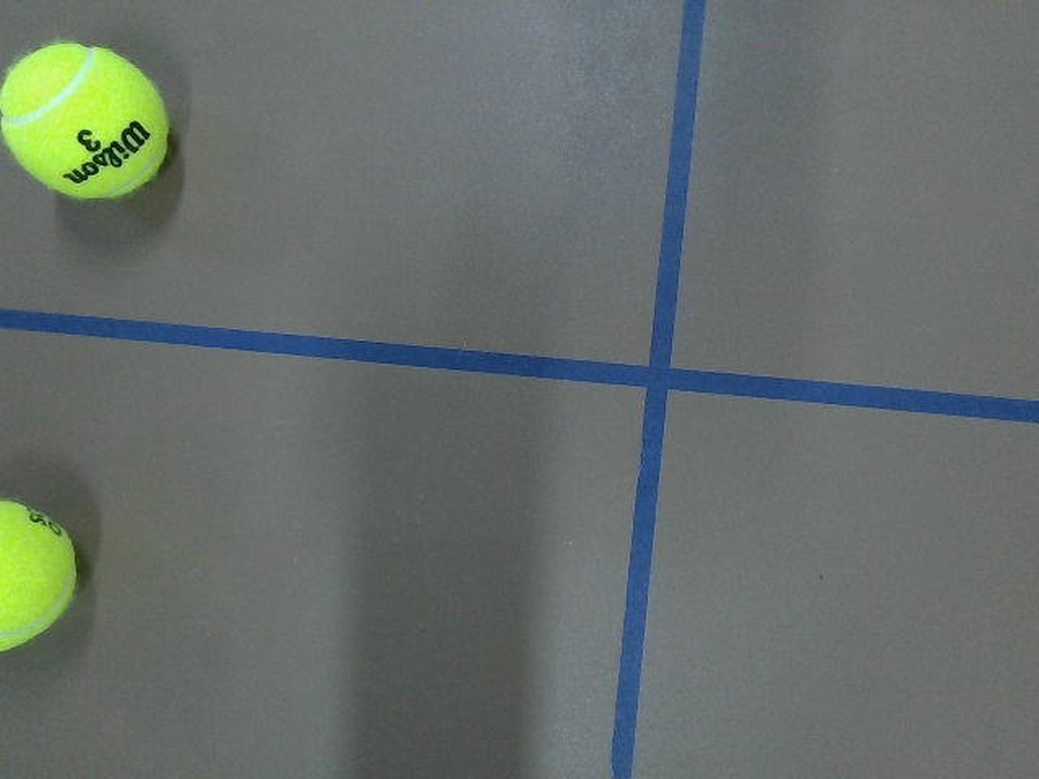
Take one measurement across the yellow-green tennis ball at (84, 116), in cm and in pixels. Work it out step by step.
True size ≈ 6.5 cm
Edges: (84, 47), (84, 197)
Size in the image = 197 - 47 = 150 px
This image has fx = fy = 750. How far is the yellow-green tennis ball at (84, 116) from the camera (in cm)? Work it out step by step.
Distance = focal length * true size / size in the image = 750 * 6.5 / 150 = 32.5 cm
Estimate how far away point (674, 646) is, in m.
0.352
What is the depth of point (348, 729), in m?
0.365
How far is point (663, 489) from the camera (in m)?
0.355
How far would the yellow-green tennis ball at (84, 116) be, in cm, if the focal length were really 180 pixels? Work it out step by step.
Distance = focal length * true size / size in the image = 180 * 6.5 / 150 = 7.8 cm
